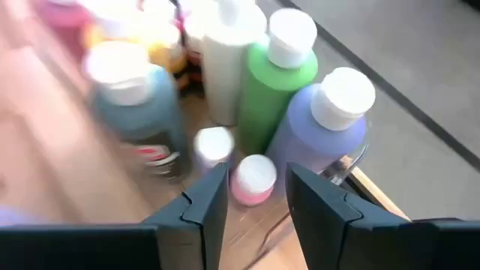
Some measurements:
- Euclidean distance the white cap seen at x=343, y=96 to the tall green bottle seen at x=282, y=64 (inches): 2
- farther item, the tall green bottle seen at x=282, y=64 vs the white cap seen at x=343, y=96: tall green bottle
- the purple small bottle seen at x=320, y=132 z-depth (inches): 6
